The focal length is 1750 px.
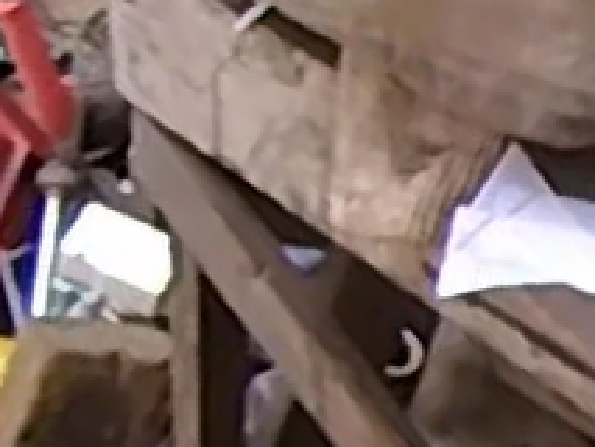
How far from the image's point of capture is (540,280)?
0.55 m

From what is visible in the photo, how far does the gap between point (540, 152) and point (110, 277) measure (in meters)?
0.72

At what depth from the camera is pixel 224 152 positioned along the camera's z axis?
73.0 centimetres

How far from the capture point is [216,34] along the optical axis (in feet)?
2.25

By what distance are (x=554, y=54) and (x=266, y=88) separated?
0.19 metres

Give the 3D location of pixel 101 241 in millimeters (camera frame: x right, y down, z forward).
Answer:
(-141, 13, 1280)

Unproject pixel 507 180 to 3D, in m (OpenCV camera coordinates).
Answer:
(0.069, -0.014, 0.575)

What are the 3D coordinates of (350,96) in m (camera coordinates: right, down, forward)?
(0.019, -0.045, 0.627)

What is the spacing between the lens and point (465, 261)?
21.92 inches

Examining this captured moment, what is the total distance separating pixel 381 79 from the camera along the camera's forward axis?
0.61 metres

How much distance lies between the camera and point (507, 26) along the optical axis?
51.6 centimetres

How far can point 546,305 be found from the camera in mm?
541

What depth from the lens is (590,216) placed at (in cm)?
57.0

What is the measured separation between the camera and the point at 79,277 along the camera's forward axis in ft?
4.12
